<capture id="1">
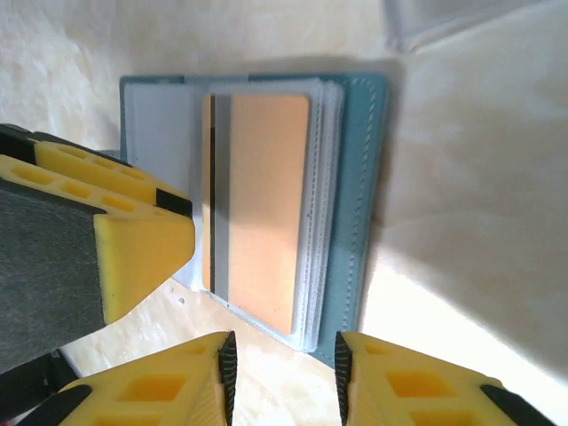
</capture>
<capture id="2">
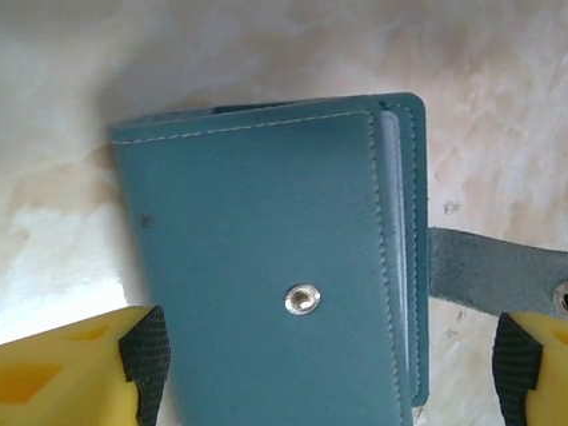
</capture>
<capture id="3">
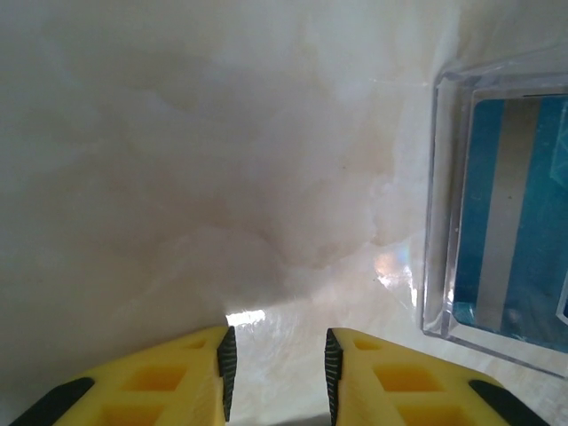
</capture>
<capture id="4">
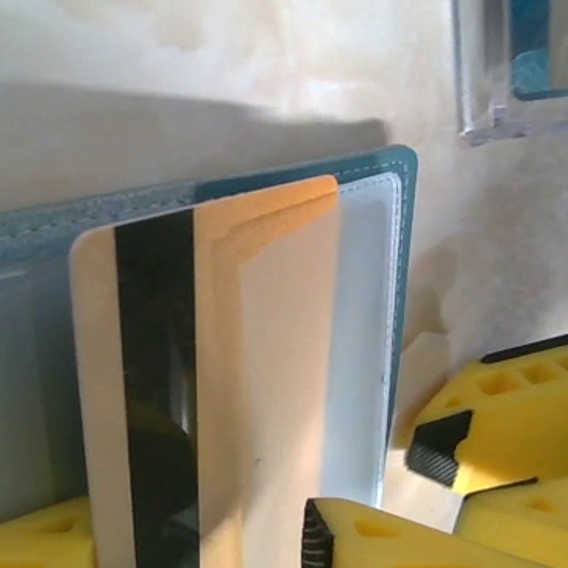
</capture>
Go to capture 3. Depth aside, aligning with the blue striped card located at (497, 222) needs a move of 7.6 cm to the right and 1.7 cm up.
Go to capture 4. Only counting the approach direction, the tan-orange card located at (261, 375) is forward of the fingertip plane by 1.3 cm.
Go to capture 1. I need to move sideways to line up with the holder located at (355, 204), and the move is 2.3 cm to the right.
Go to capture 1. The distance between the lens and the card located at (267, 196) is 12.6 cm.
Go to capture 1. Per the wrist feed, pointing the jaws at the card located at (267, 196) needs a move up.
